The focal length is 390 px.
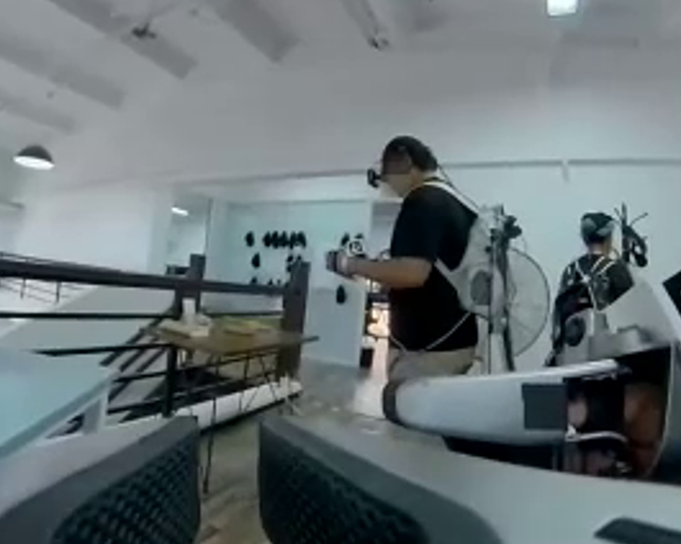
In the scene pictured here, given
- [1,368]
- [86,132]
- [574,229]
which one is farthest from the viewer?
[86,132]

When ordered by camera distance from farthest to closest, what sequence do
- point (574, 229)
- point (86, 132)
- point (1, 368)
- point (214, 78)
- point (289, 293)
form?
1. point (86, 132)
2. point (214, 78)
3. point (289, 293)
4. point (574, 229)
5. point (1, 368)

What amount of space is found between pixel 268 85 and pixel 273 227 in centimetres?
247.2

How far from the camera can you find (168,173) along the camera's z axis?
4575mm

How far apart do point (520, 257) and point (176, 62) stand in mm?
4316

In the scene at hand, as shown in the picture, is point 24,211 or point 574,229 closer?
point 574,229

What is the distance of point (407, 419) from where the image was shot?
183 mm

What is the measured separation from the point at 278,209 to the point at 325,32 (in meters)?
3.037

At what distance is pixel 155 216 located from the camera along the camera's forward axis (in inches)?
186.92

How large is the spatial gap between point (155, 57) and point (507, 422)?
16.489 ft

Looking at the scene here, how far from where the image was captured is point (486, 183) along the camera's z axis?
3.233 m

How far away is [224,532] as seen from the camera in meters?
1.466

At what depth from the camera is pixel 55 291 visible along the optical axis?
17.776ft

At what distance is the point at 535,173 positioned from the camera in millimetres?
3087

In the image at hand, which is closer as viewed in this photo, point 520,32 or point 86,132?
point 520,32

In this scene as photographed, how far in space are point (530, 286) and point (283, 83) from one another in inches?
128.91

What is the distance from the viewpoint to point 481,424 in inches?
6.92

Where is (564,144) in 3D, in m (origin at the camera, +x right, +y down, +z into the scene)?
(1.829, -0.954, 2.974)

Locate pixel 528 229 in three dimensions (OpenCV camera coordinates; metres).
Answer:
(1.499, -0.309, 3.096)

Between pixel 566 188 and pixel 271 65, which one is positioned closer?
pixel 566 188

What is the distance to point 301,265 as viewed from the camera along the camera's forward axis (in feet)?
12.676

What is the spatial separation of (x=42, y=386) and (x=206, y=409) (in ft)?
6.063

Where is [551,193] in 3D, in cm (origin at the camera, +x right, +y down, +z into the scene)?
(169.4, -57.8, 303.5)
